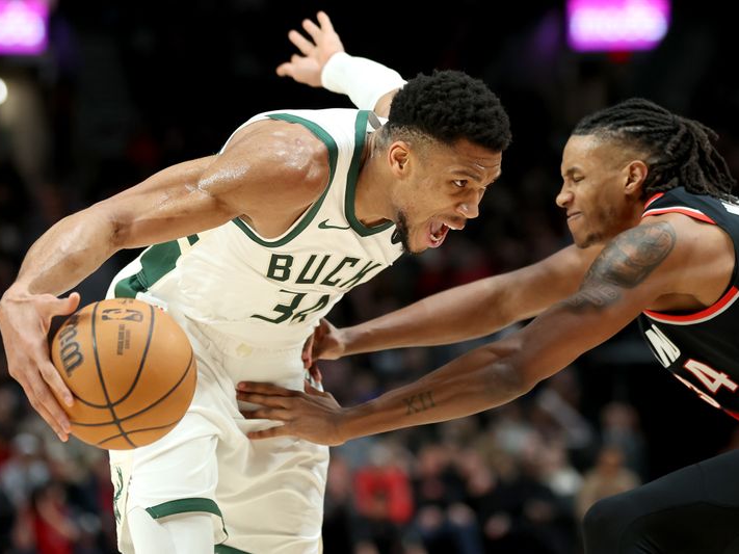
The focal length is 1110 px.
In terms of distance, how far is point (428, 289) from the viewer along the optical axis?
11.8 m

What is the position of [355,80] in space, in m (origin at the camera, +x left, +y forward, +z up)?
(0.06, 4.71, 0.84)

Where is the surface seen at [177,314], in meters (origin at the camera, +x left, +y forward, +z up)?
(0.70, 4.02, -0.14)

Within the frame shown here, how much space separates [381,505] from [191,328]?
5688 millimetres

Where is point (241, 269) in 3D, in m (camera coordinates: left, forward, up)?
(0.45, 3.87, 0.03)

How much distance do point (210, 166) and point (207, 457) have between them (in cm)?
99

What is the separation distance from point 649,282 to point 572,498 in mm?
6807

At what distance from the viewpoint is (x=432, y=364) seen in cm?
1099

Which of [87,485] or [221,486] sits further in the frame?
[87,485]

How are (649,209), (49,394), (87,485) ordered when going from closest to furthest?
(49,394), (649,209), (87,485)

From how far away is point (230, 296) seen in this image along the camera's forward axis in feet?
12.8

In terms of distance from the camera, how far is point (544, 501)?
31.3ft

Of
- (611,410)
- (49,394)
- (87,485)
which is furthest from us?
(611,410)

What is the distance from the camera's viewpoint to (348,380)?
1064 cm

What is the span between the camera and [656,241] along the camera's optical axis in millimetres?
3367

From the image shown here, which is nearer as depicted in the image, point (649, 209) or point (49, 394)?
point (49, 394)

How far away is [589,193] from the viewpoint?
385 cm

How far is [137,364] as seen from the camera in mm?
3256

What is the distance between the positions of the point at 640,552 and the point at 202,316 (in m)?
1.71

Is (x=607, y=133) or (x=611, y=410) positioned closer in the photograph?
(x=607, y=133)

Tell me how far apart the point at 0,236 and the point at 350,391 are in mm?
4310

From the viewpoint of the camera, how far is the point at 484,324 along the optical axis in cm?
451

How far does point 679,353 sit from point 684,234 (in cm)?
44
